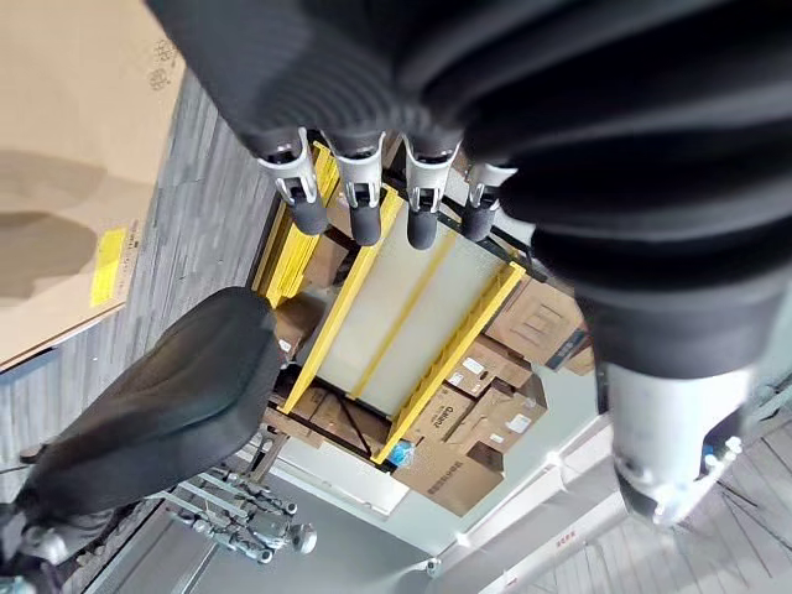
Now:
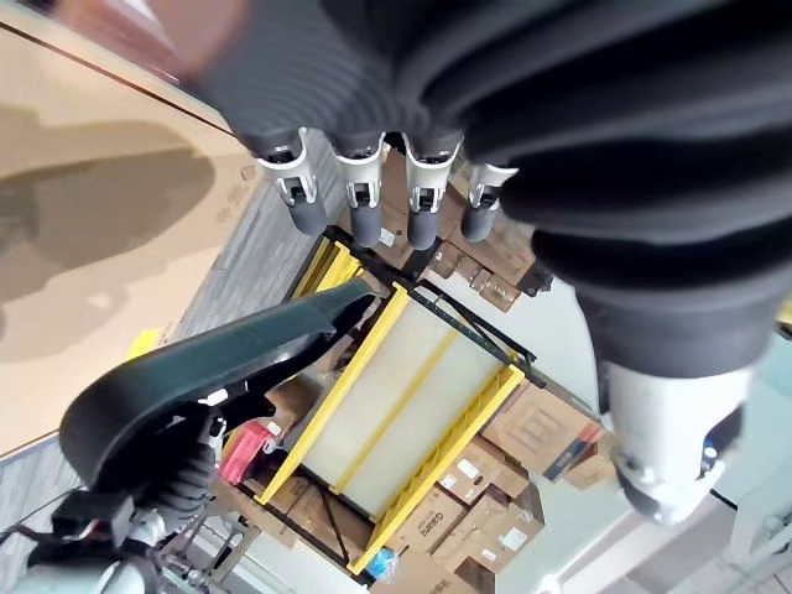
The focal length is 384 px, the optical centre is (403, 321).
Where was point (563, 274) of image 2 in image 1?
on the gripper
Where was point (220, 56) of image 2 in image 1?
moved
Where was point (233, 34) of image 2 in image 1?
moved
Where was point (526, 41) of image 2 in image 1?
on the gripper
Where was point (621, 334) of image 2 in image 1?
on the gripper
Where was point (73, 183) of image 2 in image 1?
out of view
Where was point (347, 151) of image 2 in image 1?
on the gripper
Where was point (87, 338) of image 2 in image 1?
[46, 247]
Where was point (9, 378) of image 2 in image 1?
out of view
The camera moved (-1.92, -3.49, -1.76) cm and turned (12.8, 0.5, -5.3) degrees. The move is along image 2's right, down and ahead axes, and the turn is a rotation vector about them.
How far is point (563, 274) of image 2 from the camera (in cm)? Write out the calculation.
Same point in image 1: it moves with the camera, so can't triangulate
Depth by eye ~ 8.3 cm
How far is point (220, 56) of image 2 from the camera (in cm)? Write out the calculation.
Same point in image 1: it moved, so can't triangulate
Depth by eye ~ 6.8 cm
